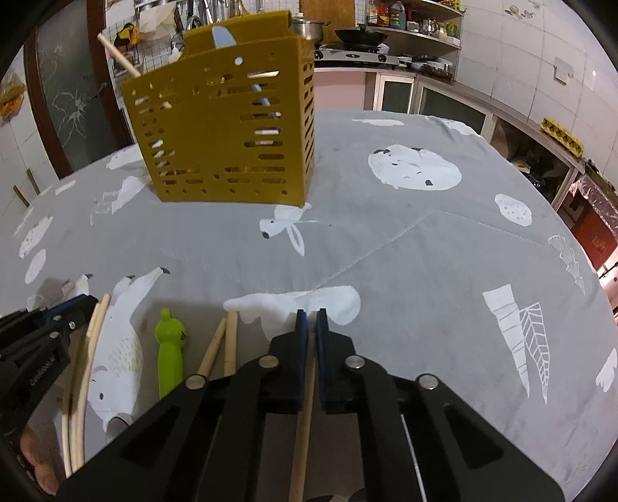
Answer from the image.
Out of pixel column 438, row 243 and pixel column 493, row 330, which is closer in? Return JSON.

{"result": "pixel column 493, row 330"}

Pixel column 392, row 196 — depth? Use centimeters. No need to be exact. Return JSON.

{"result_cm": 19}

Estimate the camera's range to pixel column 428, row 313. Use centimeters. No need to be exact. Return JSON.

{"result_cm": 13}

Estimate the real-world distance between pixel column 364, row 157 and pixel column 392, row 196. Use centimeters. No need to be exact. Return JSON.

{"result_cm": 7}

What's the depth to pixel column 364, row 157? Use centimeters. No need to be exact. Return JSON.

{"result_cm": 24}

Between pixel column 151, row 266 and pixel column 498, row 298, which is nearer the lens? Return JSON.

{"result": "pixel column 498, row 298"}

